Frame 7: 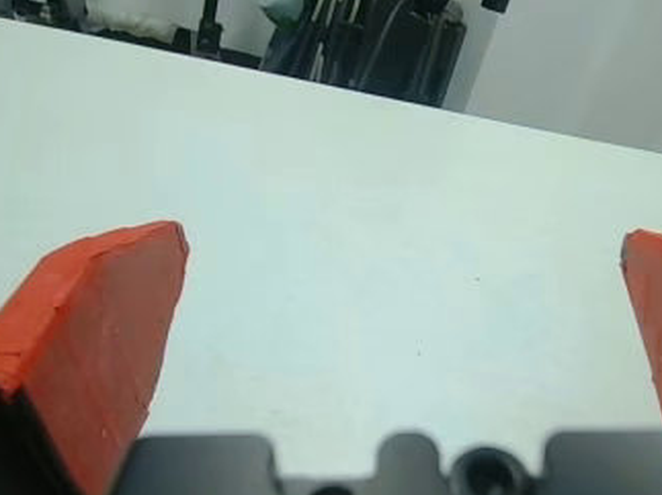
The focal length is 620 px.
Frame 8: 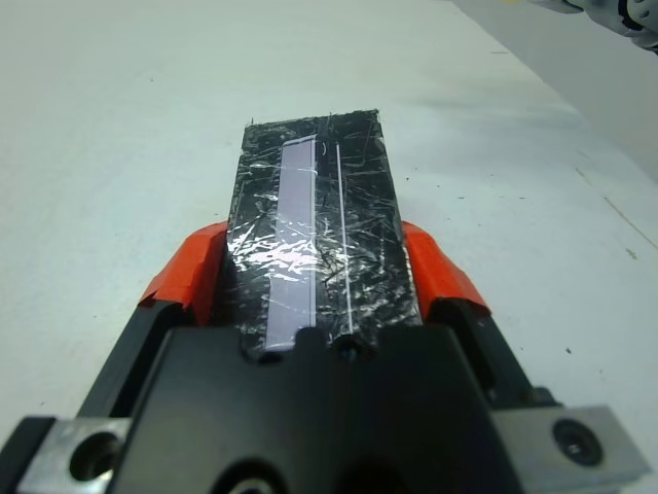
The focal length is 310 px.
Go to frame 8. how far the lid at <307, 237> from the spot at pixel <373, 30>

0.386 metres

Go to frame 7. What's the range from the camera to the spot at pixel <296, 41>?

3.303 metres

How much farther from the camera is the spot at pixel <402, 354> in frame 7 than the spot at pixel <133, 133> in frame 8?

0.065 metres

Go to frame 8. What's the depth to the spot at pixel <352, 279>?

0.095 metres

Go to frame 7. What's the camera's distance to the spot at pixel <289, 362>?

0.243 metres

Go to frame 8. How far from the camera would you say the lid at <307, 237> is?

0.107 metres

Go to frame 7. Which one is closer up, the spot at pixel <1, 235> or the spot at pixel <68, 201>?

the spot at pixel <1, 235>

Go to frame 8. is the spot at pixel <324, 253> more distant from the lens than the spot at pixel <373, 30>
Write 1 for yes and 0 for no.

0

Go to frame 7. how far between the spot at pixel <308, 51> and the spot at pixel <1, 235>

3.195 metres

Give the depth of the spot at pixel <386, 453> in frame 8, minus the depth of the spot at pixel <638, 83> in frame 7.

-3.630 metres

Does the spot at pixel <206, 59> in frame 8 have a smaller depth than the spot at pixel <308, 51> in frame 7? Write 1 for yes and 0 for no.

1

